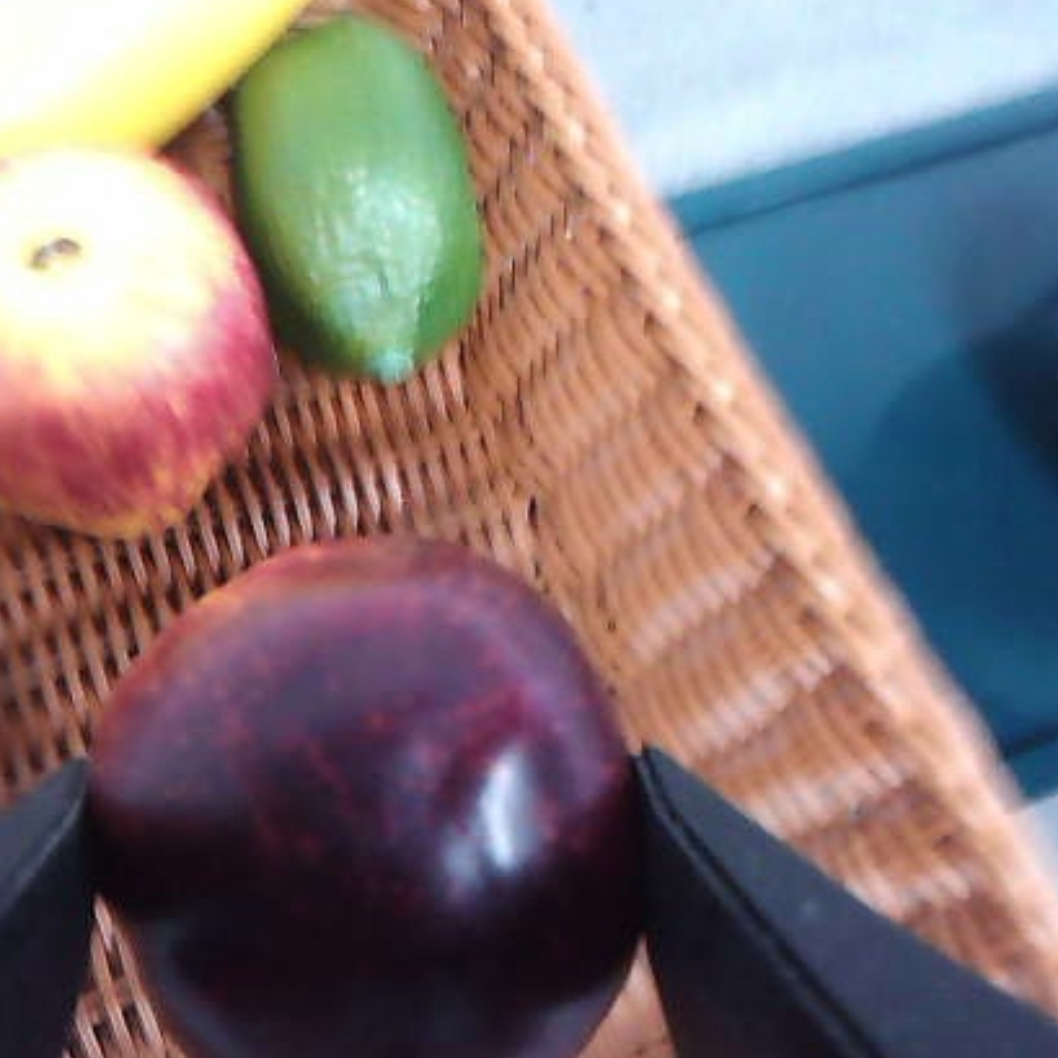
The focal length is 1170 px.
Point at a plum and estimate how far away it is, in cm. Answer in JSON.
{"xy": [366, 839], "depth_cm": 9.3}
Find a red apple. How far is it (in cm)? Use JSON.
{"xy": [84, 360], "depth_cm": 20.1}
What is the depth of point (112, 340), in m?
0.203
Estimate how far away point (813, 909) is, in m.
0.088
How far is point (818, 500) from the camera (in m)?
0.208
